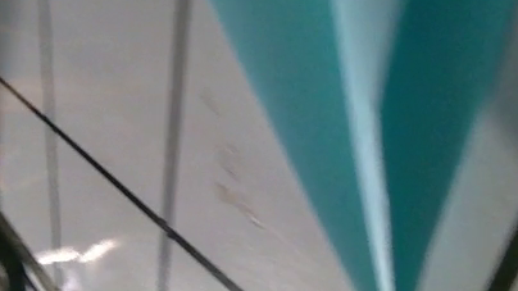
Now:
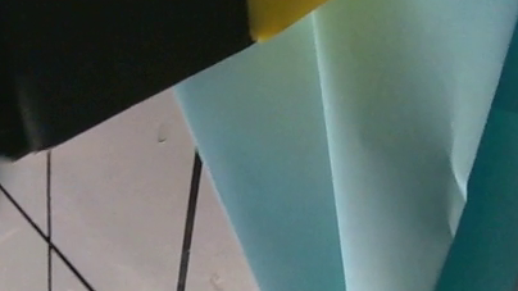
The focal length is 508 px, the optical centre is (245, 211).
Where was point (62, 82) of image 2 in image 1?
out of view
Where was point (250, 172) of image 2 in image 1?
out of view
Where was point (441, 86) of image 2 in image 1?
out of view
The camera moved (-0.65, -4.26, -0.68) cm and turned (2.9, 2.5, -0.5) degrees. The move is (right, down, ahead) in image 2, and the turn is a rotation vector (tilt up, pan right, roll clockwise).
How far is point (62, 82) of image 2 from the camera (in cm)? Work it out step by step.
Same point in image 1: out of view, so can't triangulate
Depth by eye: about 6.7 cm
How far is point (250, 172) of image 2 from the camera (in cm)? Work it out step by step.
Same point in image 1: out of view, so can't triangulate
Depth by eye: about 12.5 cm
